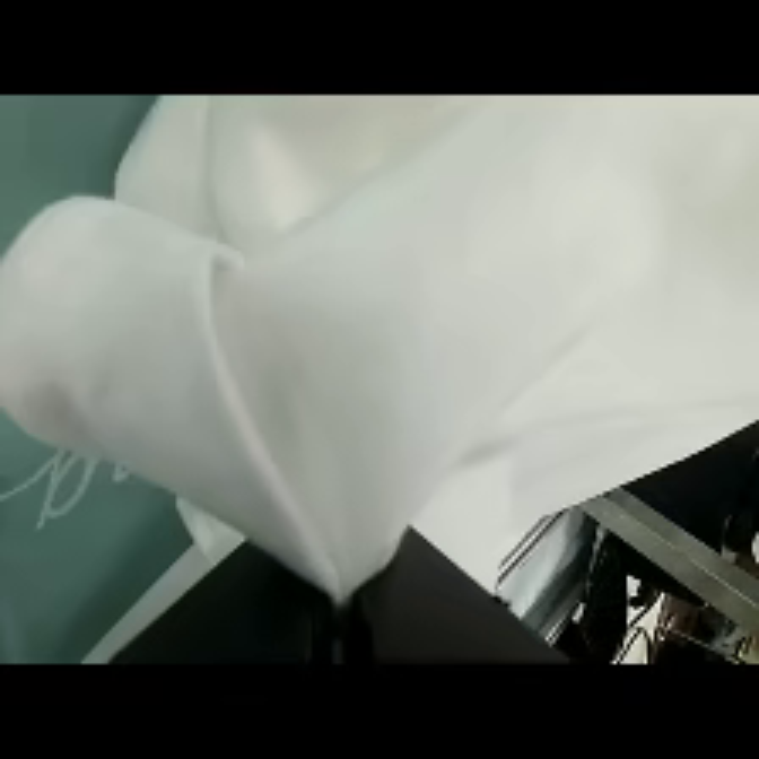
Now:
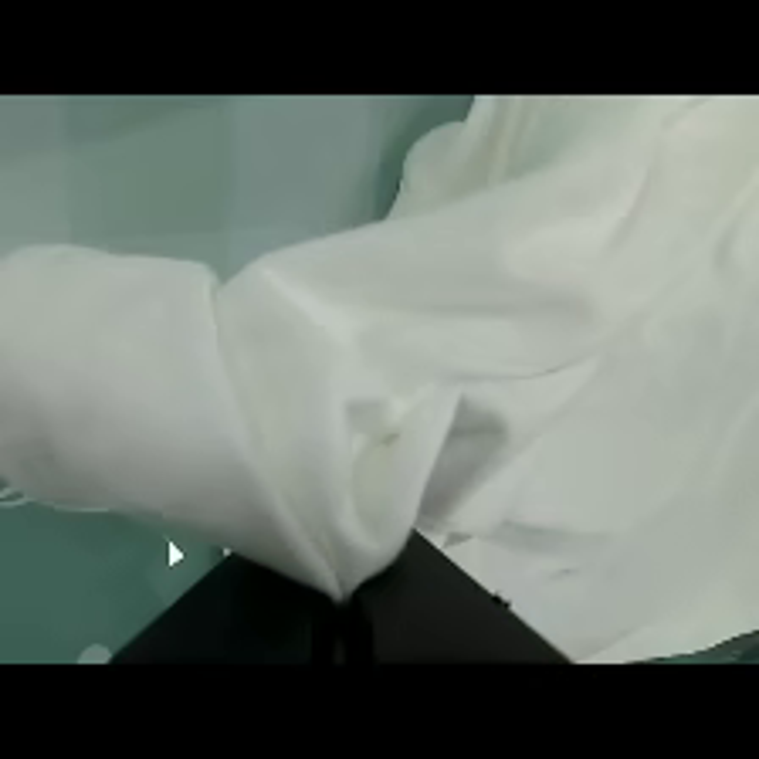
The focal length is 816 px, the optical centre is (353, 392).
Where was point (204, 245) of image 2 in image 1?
out of view
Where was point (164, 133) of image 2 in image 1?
out of view
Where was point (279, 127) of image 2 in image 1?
out of view
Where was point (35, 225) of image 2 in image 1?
out of view
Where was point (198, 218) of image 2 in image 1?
out of view
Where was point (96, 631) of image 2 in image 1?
out of view
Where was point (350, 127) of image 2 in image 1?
out of view
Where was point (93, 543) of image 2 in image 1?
out of view
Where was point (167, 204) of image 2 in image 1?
out of view
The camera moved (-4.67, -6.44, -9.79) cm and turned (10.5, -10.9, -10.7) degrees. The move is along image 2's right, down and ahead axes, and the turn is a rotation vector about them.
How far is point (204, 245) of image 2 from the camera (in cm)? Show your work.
In image 1: out of view, so can't triangulate
Estimated depth ≈ 20.6 cm
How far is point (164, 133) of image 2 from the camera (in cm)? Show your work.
In image 1: out of view, so can't triangulate
Estimated depth ≈ 19.0 cm
